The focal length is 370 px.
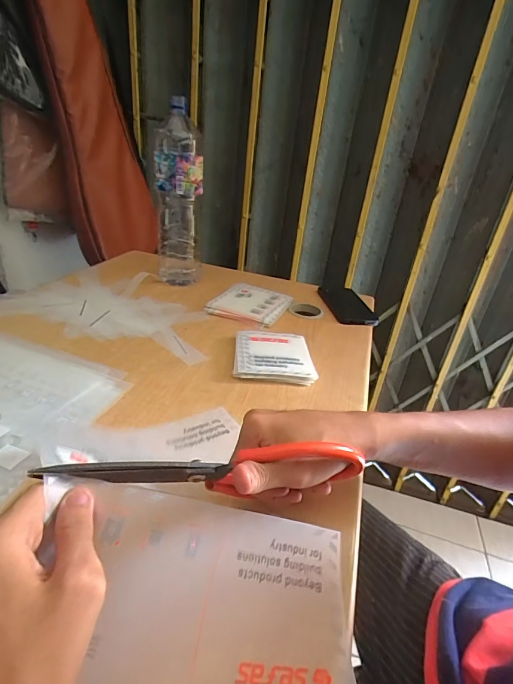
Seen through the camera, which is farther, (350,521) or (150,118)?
(150,118)

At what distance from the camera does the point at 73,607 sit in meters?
0.165

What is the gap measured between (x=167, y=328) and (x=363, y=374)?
29.9 centimetres

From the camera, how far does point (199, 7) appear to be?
797mm

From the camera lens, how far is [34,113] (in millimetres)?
778

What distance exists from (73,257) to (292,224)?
2.091 ft

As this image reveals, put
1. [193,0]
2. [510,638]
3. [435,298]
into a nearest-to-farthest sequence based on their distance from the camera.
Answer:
[510,638], [193,0], [435,298]

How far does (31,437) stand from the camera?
13.70 inches

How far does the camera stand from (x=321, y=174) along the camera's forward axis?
0.996 metres

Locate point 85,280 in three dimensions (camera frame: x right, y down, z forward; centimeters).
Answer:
(-32.5, -11.7, 71.1)

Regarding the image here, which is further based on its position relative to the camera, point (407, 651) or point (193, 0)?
point (193, 0)

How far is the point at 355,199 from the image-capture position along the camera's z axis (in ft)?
3.644

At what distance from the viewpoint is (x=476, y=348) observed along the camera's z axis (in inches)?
41.48

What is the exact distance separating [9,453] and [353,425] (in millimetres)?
294

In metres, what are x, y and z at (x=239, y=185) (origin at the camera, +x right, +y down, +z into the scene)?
(-0.049, -0.452, 1.084)

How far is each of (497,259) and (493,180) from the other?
0.198 meters

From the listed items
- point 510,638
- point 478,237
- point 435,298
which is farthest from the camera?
point 435,298

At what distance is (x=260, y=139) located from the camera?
934 mm

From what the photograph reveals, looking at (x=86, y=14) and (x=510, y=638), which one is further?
(x=86, y=14)

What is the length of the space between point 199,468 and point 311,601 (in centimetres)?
11.7

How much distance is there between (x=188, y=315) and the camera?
613 mm

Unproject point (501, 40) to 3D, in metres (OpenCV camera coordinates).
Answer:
(0.509, -0.627, 0.779)

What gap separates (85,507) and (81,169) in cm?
83.2
